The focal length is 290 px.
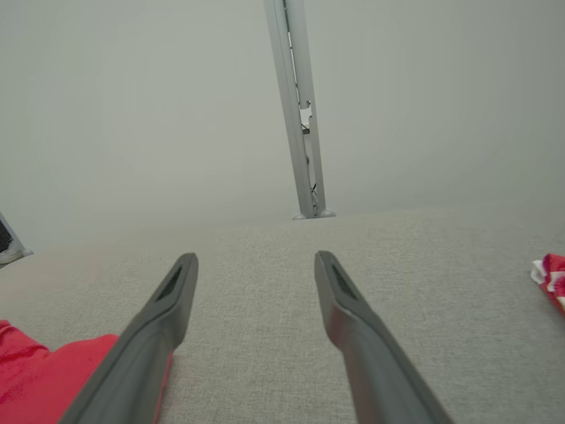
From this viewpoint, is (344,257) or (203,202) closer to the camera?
(344,257)

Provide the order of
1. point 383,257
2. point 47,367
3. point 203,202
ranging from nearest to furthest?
1. point 47,367
2. point 383,257
3. point 203,202

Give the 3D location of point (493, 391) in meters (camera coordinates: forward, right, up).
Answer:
(0.178, 0.129, -0.110)

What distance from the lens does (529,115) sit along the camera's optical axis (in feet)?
2.015

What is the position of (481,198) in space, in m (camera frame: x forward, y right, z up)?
(0.692, 0.443, 0.028)

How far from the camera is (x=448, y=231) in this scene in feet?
1.148

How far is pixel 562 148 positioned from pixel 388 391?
2.634 ft

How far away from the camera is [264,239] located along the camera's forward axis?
39.8 cm

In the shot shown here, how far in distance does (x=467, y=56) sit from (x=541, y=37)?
0.123m

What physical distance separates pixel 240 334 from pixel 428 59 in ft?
2.023

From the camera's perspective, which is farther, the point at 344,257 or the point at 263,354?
the point at 344,257

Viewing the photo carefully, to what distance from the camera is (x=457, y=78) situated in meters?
0.605

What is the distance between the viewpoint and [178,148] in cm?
71.5

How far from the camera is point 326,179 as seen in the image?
2.371 feet

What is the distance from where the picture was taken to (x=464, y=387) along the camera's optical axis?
0.598 feet

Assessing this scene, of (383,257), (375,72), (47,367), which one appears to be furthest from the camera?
(375,72)

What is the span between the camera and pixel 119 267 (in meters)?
0.402

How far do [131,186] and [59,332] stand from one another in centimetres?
55.6

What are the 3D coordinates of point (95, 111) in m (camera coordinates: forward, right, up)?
(0.696, -0.467, 0.252)

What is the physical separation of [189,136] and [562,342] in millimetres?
705

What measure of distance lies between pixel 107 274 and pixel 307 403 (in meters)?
0.342

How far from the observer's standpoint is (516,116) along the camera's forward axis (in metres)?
0.619

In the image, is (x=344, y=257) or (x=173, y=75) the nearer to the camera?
(x=344, y=257)
